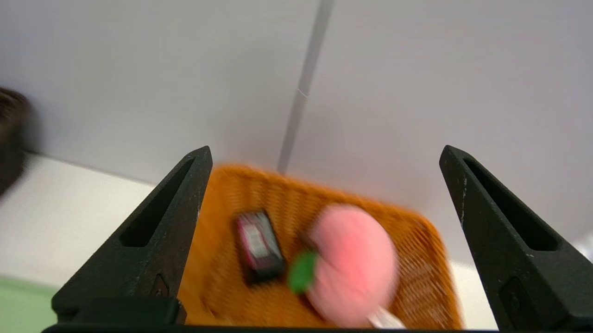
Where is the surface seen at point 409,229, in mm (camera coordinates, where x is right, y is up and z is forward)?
(143, -76, 389)

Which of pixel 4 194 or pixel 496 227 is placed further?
pixel 4 194

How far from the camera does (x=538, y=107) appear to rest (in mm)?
293

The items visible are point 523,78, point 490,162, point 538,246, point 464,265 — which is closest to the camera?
point 538,246

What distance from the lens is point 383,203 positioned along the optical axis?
41.3cm

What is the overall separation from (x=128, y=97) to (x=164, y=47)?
88 mm

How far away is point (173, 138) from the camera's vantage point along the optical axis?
385 mm

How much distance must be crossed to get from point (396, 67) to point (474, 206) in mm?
216

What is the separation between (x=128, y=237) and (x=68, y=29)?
1.096 ft

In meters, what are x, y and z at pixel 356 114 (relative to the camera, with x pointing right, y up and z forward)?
(0.062, 0.061, 0.325)

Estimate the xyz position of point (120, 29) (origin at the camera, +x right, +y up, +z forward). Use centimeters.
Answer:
(-17.7, 14.0, 29.6)

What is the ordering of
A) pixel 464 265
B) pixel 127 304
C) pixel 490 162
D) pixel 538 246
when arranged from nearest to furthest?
pixel 127 304 < pixel 538 246 < pixel 490 162 < pixel 464 265

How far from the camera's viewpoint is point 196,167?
110mm

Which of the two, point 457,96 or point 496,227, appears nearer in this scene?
point 496,227

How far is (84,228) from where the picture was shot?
0.371 metres

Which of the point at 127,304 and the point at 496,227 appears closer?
the point at 127,304

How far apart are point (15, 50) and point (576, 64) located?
21.95 inches

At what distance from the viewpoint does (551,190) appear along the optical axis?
36.4 cm

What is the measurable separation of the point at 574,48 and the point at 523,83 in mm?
41

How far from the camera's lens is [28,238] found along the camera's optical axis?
345 mm

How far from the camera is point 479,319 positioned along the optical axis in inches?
16.18

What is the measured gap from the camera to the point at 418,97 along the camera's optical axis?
30.2cm

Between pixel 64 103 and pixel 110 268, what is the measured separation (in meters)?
0.402
